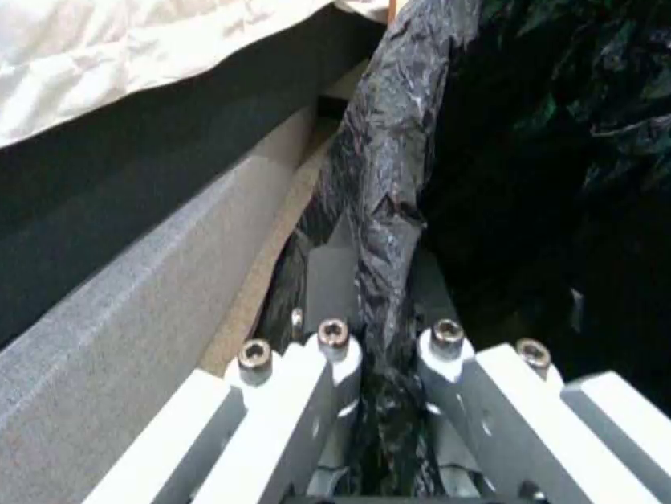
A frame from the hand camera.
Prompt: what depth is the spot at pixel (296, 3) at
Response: 505 mm

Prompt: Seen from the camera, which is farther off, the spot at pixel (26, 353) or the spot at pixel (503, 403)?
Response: the spot at pixel (26, 353)

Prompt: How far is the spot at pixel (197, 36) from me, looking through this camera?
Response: 369 mm

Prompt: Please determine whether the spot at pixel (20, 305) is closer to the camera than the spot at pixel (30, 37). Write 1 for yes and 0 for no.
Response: 0

